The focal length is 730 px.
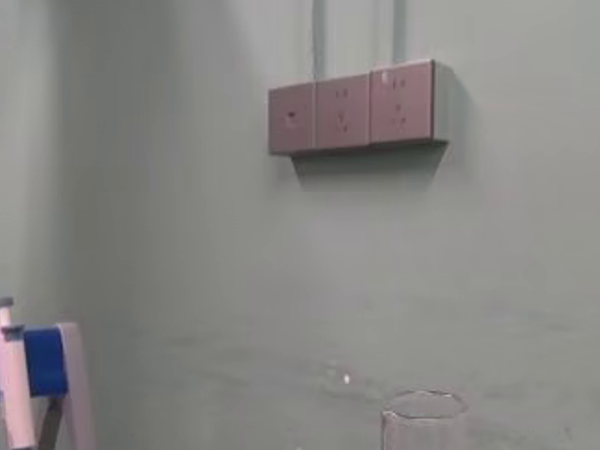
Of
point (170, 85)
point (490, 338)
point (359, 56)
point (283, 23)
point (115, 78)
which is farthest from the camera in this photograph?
point (115, 78)

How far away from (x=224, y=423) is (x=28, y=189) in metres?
0.727

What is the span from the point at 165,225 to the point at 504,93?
631mm

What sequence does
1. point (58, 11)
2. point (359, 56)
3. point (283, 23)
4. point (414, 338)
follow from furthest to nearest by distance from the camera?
point (58, 11) > point (283, 23) > point (359, 56) > point (414, 338)

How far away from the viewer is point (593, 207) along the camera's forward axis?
70.4cm

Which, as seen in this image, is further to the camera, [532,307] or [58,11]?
[58,11]

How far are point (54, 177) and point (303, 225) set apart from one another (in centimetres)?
68.5

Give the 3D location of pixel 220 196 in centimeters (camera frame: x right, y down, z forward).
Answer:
(-11.6, -4.1, 111.3)

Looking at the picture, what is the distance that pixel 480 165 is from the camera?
79.7cm

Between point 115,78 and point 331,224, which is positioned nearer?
point 331,224

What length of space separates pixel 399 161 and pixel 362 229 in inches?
3.90

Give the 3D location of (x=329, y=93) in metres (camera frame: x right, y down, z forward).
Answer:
(0.038, -0.161, 0.912)

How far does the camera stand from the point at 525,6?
2.516 ft

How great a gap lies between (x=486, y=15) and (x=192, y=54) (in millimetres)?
519

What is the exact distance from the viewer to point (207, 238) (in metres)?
1.133

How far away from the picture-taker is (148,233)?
1.246 m

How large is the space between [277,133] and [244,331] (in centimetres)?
29.4

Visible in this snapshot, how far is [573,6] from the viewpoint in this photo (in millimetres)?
730

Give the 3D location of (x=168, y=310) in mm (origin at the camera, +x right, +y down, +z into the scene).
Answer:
(-211, 141, 1200)

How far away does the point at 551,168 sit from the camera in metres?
0.739

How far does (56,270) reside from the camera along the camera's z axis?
146.3cm

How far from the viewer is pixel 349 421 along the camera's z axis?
0.919 m

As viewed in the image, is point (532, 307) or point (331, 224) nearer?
point (532, 307)
